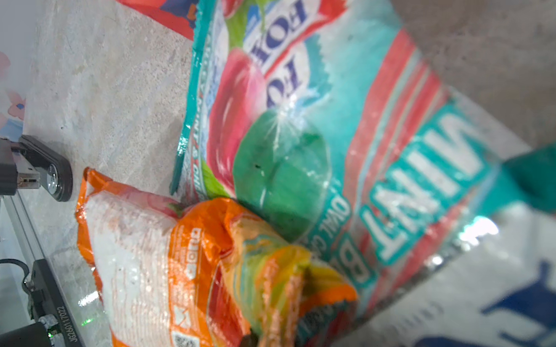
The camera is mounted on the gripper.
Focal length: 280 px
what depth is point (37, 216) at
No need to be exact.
34 cm

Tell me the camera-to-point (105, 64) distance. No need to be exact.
23 cm

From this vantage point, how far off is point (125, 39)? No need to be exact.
21 cm

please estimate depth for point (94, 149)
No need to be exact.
24 cm

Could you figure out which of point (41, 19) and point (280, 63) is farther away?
point (41, 19)

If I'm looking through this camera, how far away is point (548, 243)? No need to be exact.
4 cm

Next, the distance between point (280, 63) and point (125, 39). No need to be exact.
19 cm

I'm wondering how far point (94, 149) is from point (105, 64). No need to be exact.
7 cm

